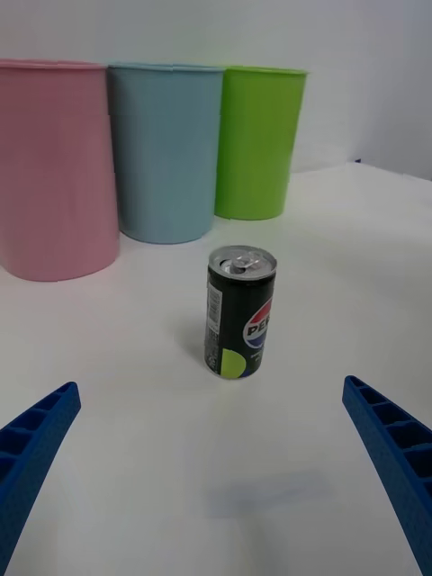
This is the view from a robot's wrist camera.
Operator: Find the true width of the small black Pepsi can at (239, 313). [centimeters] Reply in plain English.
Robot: The real width of the small black Pepsi can at (239, 313) is roughly 5.1 cm.
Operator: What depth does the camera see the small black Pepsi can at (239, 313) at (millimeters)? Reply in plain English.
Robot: The camera is separated from the small black Pepsi can at (239, 313) by 265 mm.
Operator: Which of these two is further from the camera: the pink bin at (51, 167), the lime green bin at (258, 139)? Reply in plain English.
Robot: Depth comparison of the pink bin at (51, 167) and the lime green bin at (258, 139): the farther is the lime green bin.
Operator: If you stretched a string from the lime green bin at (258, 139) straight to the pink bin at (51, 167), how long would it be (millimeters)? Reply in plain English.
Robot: The distance of the lime green bin at (258, 139) from the pink bin at (51, 167) is about 309 mm.
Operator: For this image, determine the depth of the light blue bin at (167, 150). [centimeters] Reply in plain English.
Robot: The camera sees the light blue bin at (167, 150) at a depth of 44.5 cm.
